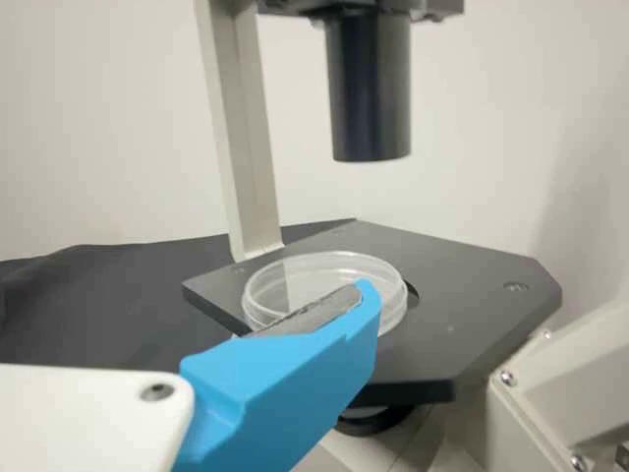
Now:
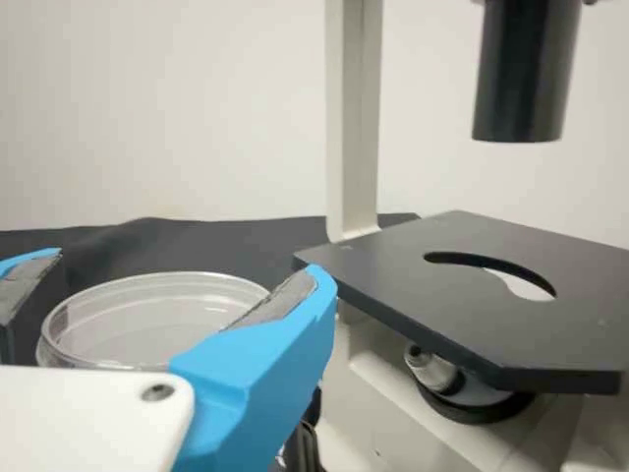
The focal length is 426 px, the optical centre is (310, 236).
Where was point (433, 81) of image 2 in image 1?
hidden
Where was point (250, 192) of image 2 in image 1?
[186, 210]
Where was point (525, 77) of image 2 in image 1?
[368, 100]
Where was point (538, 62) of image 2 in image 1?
[377, 85]
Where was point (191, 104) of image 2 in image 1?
[114, 125]
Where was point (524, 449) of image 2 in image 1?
[405, 456]
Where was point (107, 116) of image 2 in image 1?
[24, 144]
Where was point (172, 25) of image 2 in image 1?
[85, 46]
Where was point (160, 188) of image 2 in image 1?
[90, 214]
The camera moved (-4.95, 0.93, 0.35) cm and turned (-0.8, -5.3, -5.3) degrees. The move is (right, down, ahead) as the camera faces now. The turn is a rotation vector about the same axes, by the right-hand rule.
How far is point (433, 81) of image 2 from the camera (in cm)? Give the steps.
Same point in image 1: hidden, so can't triangulate
Estimated depth ≈ 92.1 cm
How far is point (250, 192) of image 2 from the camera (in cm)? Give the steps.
Same point in image 1: (186, 210)
Lens distortion: small
With the camera's turn undone = (186, 210) rotated by (0.8, 5.3, 5.3) degrees = (231, 195)
Parallax in x = 231 − 250 = -19 px
Pixels from centre = 231 − 310 = -79 px
Depth = (focal length × move right − pixels from centre × move ahead) / parallax = (426 × (-4.95) − (-79) × 0.35) / (-19) = (-2108.7 − (-27.65)) / (-19) = -2081.05 / (-19) = 109.5 cm
